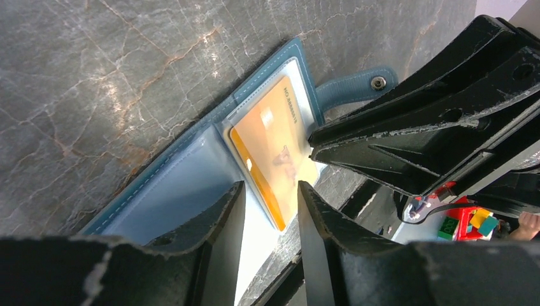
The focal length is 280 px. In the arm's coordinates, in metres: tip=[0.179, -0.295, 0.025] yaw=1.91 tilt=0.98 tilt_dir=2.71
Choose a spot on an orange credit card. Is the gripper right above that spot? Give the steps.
Orange credit card: pixel (269, 137)
Spot straight below the gripper: (254, 182)
Offset right in the picture ~ 0.011 m
Offset up in the picture ~ 0.025 m
Picture right, in the arm's axes = (cos(yaw), sin(yaw)) = (cos(1.91), sin(1.91)) = (-0.333, 0.943)
Picture up, in the arm's axes = (-sin(yaw), cos(yaw)) = (-0.943, -0.333)
Move = offset right * picture right + offset up * picture up = 0.011 * (-0.333, 0.943) + 0.025 * (-0.943, -0.333) = (-0.027, 0.002) m
New position = tip + move = (0.179, -0.295) + (-0.027, 0.002) = (0.152, -0.293) m
Length of the move = sqrt((-0.027)**2 + 0.002**2) = 0.027 m
Lined up (within 0.02 m)? 0.027 >= 0.02, so no
